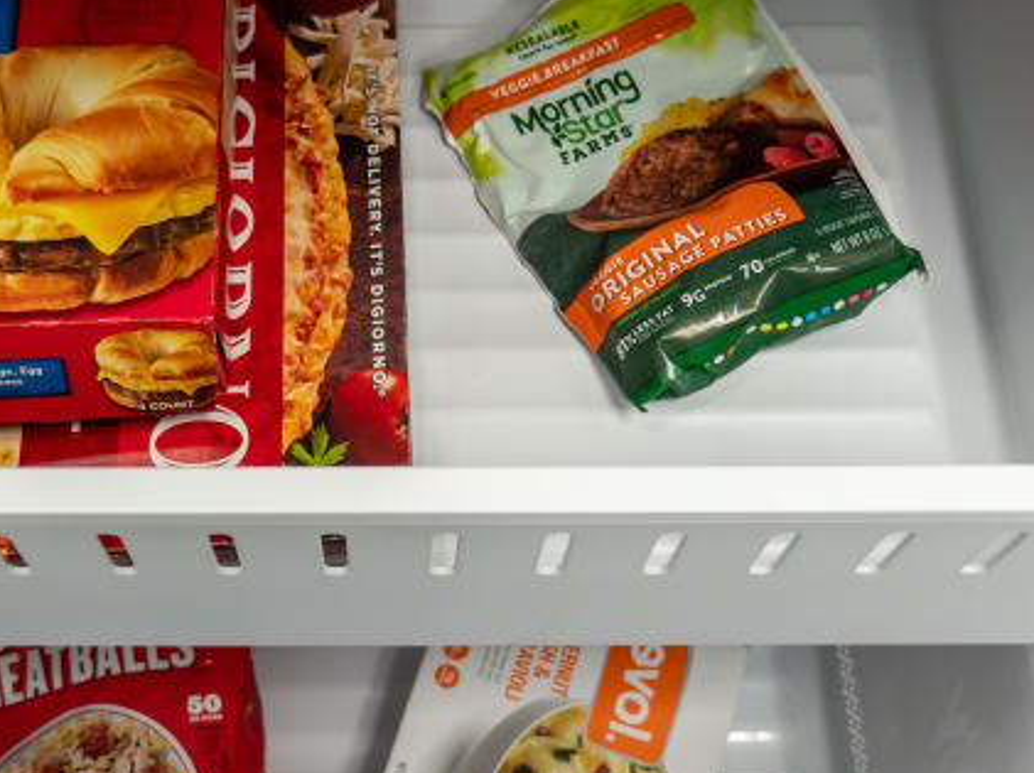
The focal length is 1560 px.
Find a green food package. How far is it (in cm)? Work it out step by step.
Location: (671, 175)
Edges: (509, 38), (833, 322)
Size in the image = sqrt((833 - 509)^2 + (322 - 38)^2) = 431 px
Real size ≈ 17.0 cm
Depth = focal length * real size / size in the image = 1560 * 17.0 / 431 = 61.5 cm
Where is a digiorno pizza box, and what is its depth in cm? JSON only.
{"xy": [266, 271], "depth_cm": 59.5}
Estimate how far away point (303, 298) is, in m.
0.599
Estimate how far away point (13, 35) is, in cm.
56.3
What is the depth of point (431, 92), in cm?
65.5
